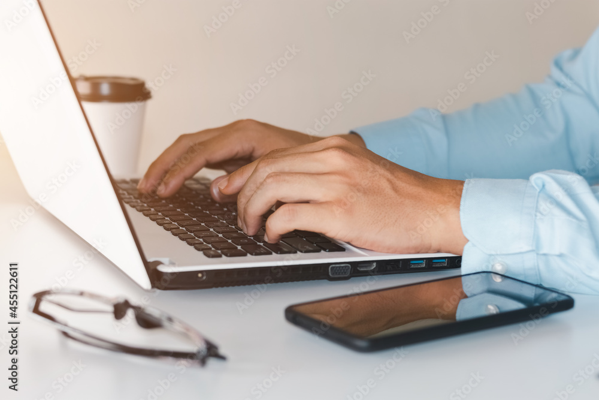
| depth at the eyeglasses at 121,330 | 46.6 cm |
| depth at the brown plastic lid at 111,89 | 87.7 cm |
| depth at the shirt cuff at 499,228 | 55.4 cm |
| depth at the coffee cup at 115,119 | 88.8 cm |
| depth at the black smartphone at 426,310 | 48.0 cm |
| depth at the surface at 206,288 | 51.9 cm |
